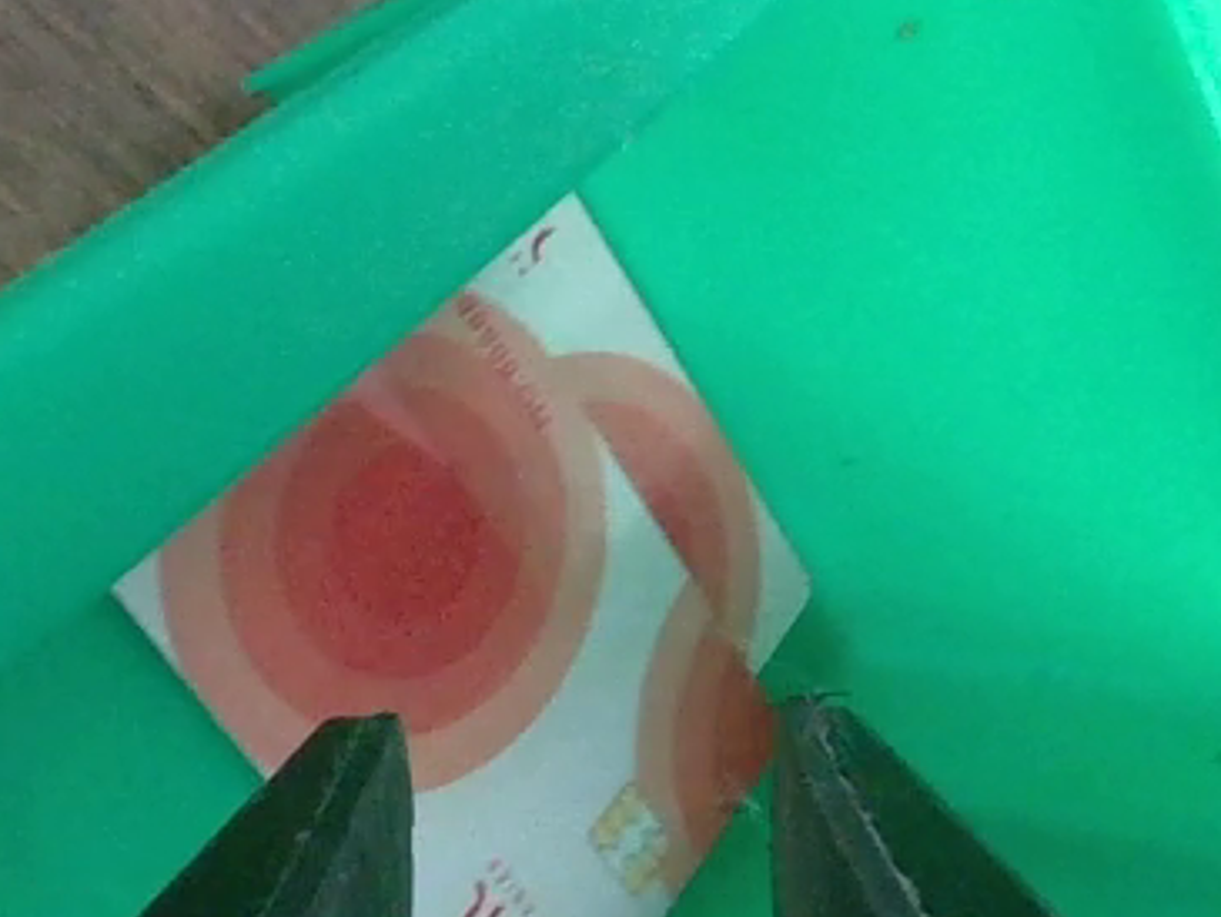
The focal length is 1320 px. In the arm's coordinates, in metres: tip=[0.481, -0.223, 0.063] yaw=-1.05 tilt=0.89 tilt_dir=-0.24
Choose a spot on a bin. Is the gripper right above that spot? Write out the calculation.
Bin: at (888, 71)
Going straight down, the gripper lands at: (297, 728)
Gap right in the picture ≈ 0.031 m
Gap up in the picture ≈ 0.060 m
Picture right, in the arm's axes = (cos(yaw), sin(yaw)) = (cos(-1.05), sin(-1.05)) = (0.498, -0.867)
Picture up, in the arm's axes = (-sin(yaw), cos(yaw)) = (0.867, 0.498)
Move = gap right × picture right + gap up × picture up = 0.031 × (0.498, -0.867) + 0.060 × (0.867, 0.498) = (0.067, 0.003) m
Target = tip + move = (0.481, -0.223) + (0.067, 0.003) = (0.548, -0.220) m
Distance to move = √(0.067² + 0.003²) = 0.067 m
Lined up (within 0.02 m)? 0.067 ≥ 0.02, so no
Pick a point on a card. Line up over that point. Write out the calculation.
Card: at (516, 547)
Going straight down, the gripper lands at: (297, 728)
Gap right in the picture ≈ 0.026 m
Gap up in the picture ≈ 0.017 m
Picture right, in the arm's axes = (cos(yaw), sin(yaw)) = (cos(-1.05), sin(-1.05)) = (0.498, -0.867)
Picture up, in the arm's axes = (-sin(yaw), cos(yaw)) = (0.867, 0.498)
Move = gap right × picture right + gap up × picture up = 0.026 × (0.498, -0.867) + 0.017 × (0.867, 0.498) = (0.028, -0.014) m
Target = tip + move = (0.481, -0.223) + (0.028, -0.014) = (0.509, -0.237) m
Distance to move = √(0.028² + (-0.014)²) = 0.031 m
Already lined up (within 0.02 m)? 0.031 ≥ 0.02, so no
